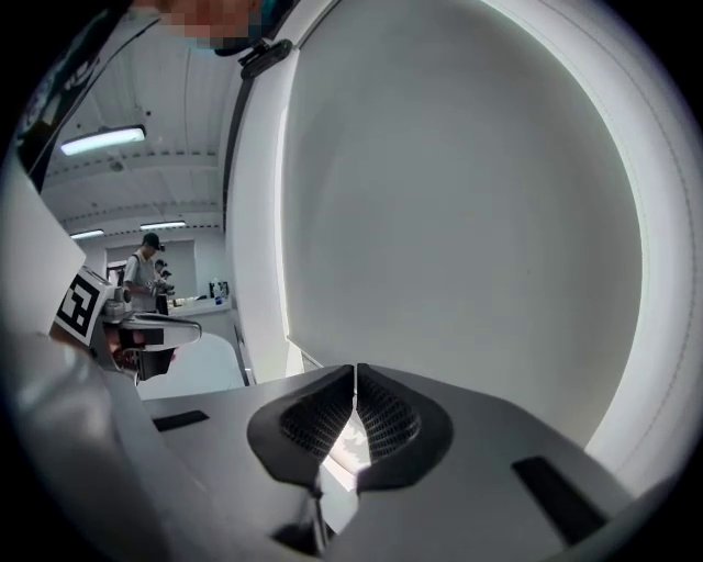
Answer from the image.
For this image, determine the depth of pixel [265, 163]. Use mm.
572 mm.
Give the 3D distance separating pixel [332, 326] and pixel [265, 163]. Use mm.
713 mm.
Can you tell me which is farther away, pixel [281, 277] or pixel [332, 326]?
Pixel [281, 277].
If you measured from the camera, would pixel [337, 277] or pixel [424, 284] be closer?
Pixel [424, 284].
